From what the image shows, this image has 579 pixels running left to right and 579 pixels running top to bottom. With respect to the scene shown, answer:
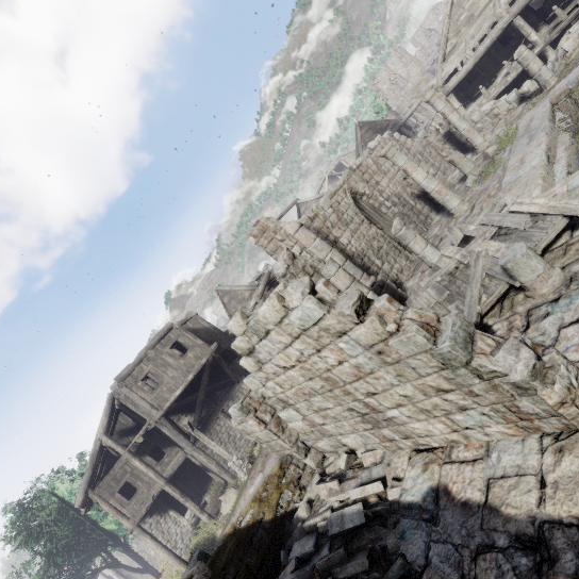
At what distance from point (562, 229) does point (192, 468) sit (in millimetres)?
25284

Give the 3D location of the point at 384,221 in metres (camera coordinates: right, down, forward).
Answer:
(4.39, -3.08, 15.59)

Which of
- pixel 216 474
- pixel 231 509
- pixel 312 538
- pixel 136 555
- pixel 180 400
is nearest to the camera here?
pixel 312 538

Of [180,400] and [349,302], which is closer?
[349,302]

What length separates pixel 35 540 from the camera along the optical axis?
24.5 meters

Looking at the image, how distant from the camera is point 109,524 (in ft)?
89.7

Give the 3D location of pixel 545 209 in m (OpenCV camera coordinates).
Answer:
(5.45, -1.70, 7.17)

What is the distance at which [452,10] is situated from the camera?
67.0ft

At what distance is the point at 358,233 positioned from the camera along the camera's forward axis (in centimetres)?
1400

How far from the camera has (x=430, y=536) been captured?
4.89 m

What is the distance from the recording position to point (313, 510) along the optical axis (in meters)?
7.15

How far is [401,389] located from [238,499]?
15.4 m

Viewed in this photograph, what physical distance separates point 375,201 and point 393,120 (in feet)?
101

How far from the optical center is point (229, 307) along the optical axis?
103 ft

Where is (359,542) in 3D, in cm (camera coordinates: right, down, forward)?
(121, 435, 573)

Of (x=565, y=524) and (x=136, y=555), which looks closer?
(x=565, y=524)

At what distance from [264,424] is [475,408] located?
5368mm

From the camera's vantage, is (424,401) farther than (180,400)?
No

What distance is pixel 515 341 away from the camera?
13.9ft

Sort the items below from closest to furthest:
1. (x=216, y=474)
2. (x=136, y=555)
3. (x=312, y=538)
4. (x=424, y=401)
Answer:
(x=424, y=401) → (x=312, y=538) → (x=216, y=474) → (x=136, y=555)

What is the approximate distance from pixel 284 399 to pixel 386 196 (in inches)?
465

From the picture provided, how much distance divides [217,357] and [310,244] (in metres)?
12.3

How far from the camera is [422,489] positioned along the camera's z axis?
5.62 meters
